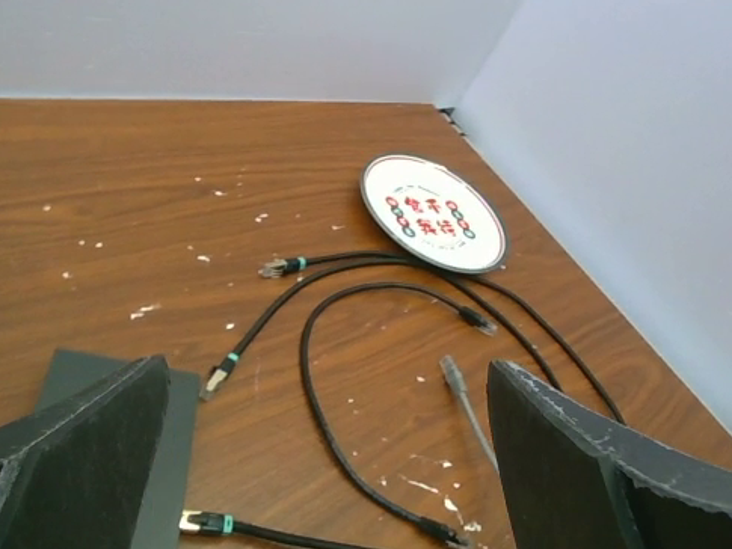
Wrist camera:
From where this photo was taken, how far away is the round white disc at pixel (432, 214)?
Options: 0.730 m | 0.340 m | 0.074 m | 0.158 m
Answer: 0.730 m
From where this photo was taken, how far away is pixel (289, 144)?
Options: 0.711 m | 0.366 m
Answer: 0.711 m
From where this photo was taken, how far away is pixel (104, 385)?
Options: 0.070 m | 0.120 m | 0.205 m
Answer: 0.120 m
